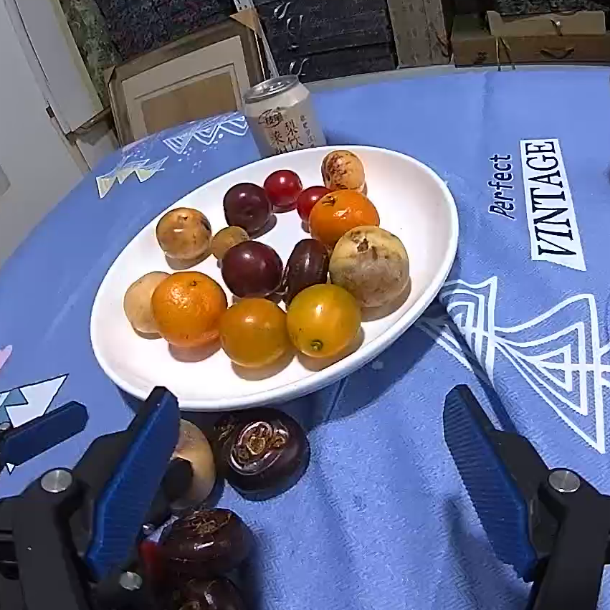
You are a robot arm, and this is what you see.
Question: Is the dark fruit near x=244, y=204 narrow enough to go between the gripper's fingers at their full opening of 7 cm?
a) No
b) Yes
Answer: b

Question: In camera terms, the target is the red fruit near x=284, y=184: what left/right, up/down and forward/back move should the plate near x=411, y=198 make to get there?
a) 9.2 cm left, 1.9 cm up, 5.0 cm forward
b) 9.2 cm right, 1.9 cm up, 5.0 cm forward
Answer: a

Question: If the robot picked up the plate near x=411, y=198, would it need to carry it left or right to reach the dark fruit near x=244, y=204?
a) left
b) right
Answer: a

